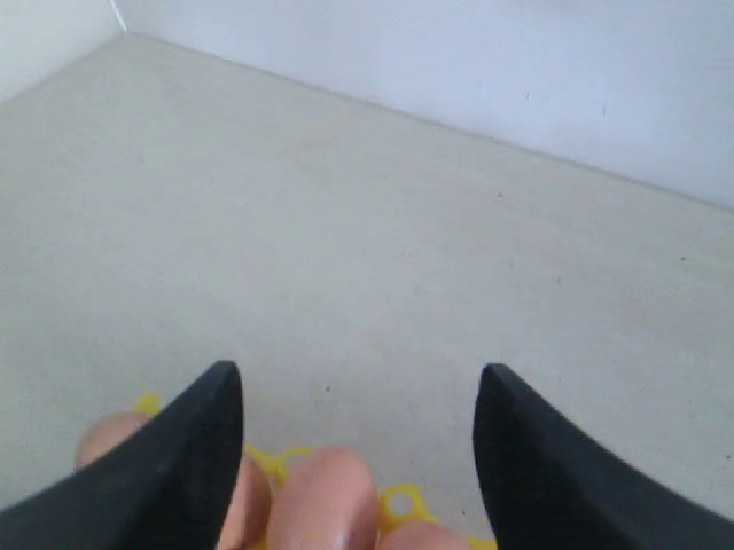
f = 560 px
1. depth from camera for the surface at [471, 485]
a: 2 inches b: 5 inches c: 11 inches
c
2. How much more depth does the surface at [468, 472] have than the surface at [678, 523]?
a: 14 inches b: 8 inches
b
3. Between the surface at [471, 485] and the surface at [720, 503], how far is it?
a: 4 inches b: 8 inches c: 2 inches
a
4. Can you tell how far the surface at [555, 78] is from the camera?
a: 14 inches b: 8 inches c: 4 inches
a
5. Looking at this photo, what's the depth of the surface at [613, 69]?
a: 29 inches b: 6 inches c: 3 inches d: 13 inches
d
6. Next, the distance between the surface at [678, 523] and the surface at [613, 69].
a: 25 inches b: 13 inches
b
